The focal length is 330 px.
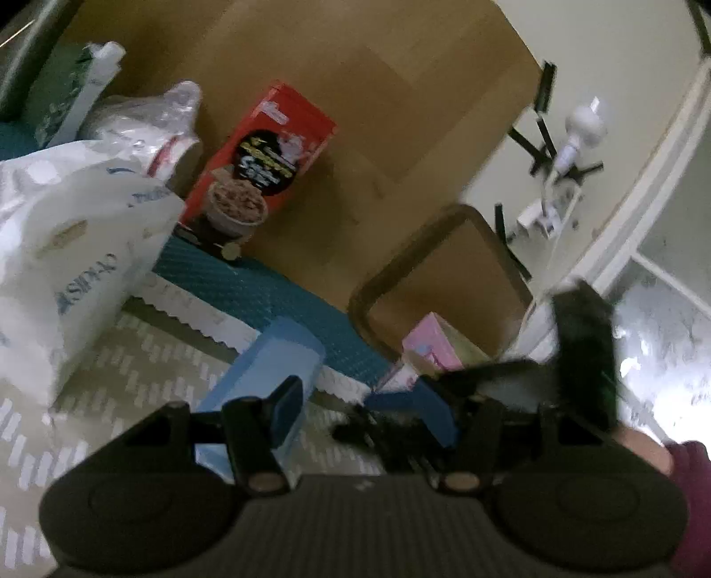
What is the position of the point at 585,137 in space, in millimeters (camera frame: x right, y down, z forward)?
(349, -265, 382)

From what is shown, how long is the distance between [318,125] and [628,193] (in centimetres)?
79.7

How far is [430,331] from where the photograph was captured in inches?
18.50

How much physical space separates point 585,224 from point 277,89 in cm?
69.7

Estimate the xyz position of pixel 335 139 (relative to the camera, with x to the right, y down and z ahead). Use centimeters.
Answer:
(-3.6, -21.6, 39.0)

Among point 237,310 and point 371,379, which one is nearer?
point 237,310

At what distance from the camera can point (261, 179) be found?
11.52 inches

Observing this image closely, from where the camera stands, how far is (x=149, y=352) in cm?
15.9

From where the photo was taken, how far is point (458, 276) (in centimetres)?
54.5

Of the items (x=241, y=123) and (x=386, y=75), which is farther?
(x=386, y=75)

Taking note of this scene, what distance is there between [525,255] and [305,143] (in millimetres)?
499

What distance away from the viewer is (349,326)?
456mm

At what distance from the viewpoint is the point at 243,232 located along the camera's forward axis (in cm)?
31.7

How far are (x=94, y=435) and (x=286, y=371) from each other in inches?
4.71

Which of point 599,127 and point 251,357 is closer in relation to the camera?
point 251,357

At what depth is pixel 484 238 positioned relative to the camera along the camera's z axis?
1.724 feet

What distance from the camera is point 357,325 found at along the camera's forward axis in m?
0.477
